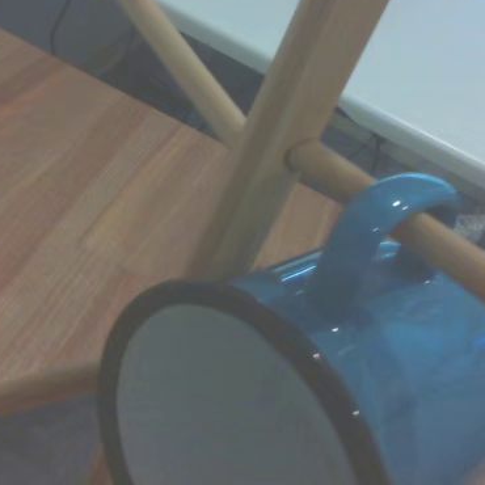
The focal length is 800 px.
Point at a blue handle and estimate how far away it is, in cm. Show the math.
Location: (405, 195)
Opposite edges: (307, 291), (442, 180)
Apparent size = sqrt((442 - 307)^2 + (291 - 180)^2) = 175 px
True size: about 4.2 cm
Depth = focal length * true size / apparent size = 800 * 4.2 / 175 = 19.2 cm
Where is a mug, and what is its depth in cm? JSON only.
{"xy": [341, 363], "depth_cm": 17.1}
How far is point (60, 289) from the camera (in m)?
0.44
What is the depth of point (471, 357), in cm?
19.8
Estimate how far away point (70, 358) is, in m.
0.41
